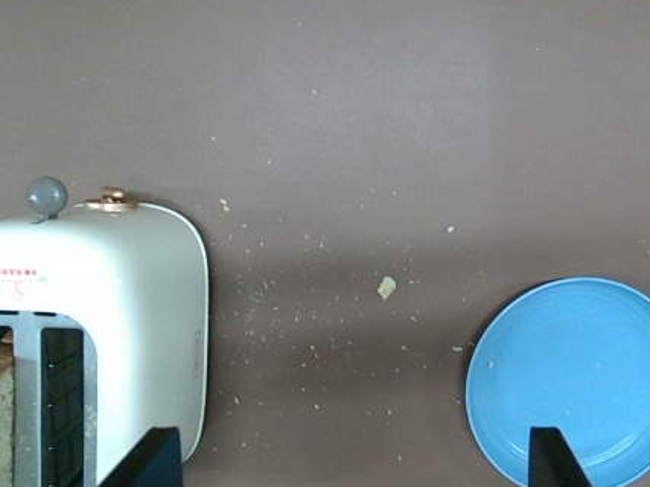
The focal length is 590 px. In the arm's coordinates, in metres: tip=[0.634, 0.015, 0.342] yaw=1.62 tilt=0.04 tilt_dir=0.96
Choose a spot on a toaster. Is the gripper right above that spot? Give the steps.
Toaster: at (70, 302)
Going straight down, the gripper lands at: (371, 243)
Gap right in the image: about -0.175 m
Gap up in the image: about -0.003 m
Image right, in the arm's axes = (cos(yaw), sin(yaw)) = (cos(1.62), sin(1.62)) = (-0.049, 0.999)
Image up, in the arm's axes = (-sin(yaw), cos(yaw)) = (-0.999, -0.049)
Move = gap right * image right + gap up * image up = -0.175 * (-0.049, 0.999) + (-0.003) * (-0.999, -0.049) = (0.012, -0.175) m
New position = tip + move = (0.634, 0.015) + (0.012, -0.175) = (0.646, -0.160) m
Length of the move = sqrt(0.012^2 + (-0.175)^2) = 0.175 m
Lined up (within 0.02 m)? 0.175 >= 0.02, so no
